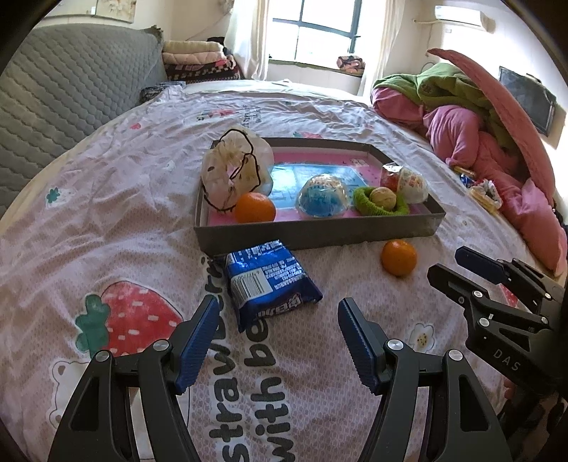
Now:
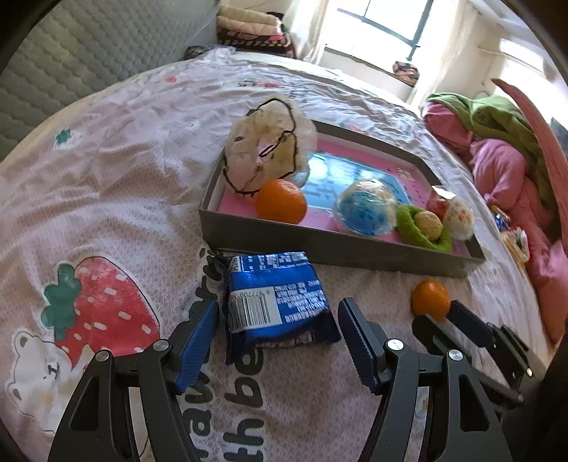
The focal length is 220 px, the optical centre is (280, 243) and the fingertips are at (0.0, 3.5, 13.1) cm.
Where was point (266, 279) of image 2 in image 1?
[255, 264]
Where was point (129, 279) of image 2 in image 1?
[150, 291]
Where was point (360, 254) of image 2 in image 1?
[326, 234]
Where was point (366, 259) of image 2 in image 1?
[333, 237]
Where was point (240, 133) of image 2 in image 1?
[210, 164]
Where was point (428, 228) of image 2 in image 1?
[383, 200]
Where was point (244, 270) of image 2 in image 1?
[237, 262]
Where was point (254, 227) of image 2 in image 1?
[237, 233]
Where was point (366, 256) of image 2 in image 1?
[332, 234]
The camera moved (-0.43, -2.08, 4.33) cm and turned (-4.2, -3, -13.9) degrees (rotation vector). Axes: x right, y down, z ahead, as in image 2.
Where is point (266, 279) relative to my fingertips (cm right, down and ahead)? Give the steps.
Same point in image 1: (255, 264)
Lens distortion: small
With the camera's turn undone = (255, 264) rotated by (4.2, 3, 13.9) degrees = (264, 243)
Shift in y = 243 - 279 = -36 px
Pixels from centre = 243 - 243 = 0 px
Depth = (focal length * move down - pixels from centre * move ahead) / shift = (220 * (-2.08) - 0 * 4.33) / (-36) = (-457.6 - 0) / (-36) = -457.6 / (-36) = 12.7 cm
Right of the camera = (x - centre x) * depth / focal length = (266 - 280) * 12.7 / 220 = -0.8 cm
Down from the camera = (y - centre y) * depth / focal length = (279 - 243) * 12.7 / 220 = 2.1 cm
From the fingertips = (right, down, depth) - fingertips = (-0.8, 2.1, 12.7) - (0.0, 3.5, 13.1) = (-0.8, -1.4, -0.4) cm
Between the fingers? maybe
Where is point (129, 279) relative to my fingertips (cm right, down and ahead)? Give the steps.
Same point in image 1: (150, 291)
Lens distortion: too large to triangulate
Depth by eye: about 11.4 cm
Right of the camera: about -9.6 cm
Down from the camera: about 2.3 cm
From the fingertips = (right, down, depth) - fingertips = (-9.6, 2.3, 11.4) - (0.0, 3.5, 13.1) = (-9.6, -1.2, -1.7) cm
Between the fingers? no
